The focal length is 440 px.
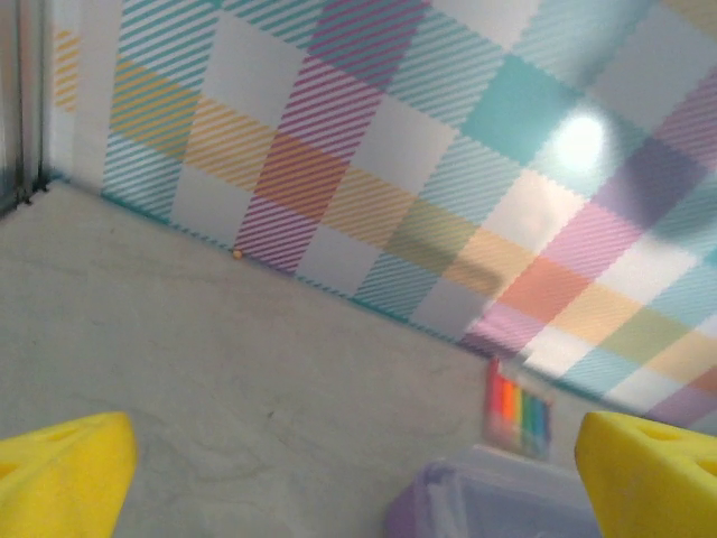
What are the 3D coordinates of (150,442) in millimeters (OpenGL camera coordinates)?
(-165, -140, -357)

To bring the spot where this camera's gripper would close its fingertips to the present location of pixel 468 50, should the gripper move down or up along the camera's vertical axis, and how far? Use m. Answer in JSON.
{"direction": "up", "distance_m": 0.246}

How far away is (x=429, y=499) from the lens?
35.0 centimetres

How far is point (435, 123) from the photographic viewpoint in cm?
46.4

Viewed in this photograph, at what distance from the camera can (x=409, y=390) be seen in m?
0.52

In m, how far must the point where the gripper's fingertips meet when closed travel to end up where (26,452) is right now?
0.06

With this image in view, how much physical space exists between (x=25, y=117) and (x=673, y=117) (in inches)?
26.78

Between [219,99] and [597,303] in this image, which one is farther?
[597,303]

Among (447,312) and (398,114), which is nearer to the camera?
(398,114)

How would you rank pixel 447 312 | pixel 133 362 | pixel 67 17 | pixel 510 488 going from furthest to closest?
pixel 447 312, pixel 67 17, pixel 133 362, pixel 510 488

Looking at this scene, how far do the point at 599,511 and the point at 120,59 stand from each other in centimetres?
53.3

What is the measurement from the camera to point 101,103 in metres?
0.48

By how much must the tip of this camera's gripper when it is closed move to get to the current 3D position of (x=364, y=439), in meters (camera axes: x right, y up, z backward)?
(0.012, -0.137, -0.354)

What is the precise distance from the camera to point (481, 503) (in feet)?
1.10

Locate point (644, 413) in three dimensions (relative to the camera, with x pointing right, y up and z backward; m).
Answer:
(0.477, -0.232, -0.709)

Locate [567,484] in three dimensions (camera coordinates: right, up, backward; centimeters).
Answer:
(18.5, -18.4, -37.5)

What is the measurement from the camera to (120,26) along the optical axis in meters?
0.43

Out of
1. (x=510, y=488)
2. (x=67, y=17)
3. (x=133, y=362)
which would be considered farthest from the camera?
(x=67, y=17)

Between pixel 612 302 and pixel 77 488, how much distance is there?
0.65 meters

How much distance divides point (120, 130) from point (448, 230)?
0.40 metres

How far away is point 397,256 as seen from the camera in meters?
0.57

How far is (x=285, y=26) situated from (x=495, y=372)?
486 millimetres

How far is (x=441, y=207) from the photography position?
1.711ft

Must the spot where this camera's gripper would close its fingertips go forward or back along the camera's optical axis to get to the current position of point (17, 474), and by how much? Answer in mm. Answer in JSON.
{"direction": "back", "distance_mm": 27}

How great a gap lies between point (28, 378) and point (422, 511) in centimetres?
33.5

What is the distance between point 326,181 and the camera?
0.51m

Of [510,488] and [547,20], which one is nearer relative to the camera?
[510,488]
